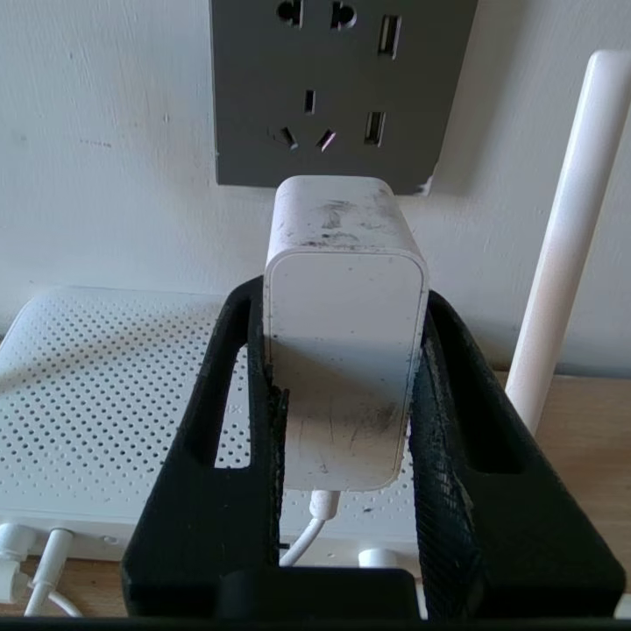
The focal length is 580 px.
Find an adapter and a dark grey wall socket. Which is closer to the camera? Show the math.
Adapter: pixel (344, 350), depth ≈ 10.7 cm
Dark grey wall socket: pixel (340, 87), depth ≈ 20.7 cm
Comparison: 10.7 < 20.7
Closer to the camera: adapter
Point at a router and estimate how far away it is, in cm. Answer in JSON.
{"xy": [76, 411], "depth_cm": 24.4}
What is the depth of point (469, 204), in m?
0.24
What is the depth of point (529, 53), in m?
0.20
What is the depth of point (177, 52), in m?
0.20
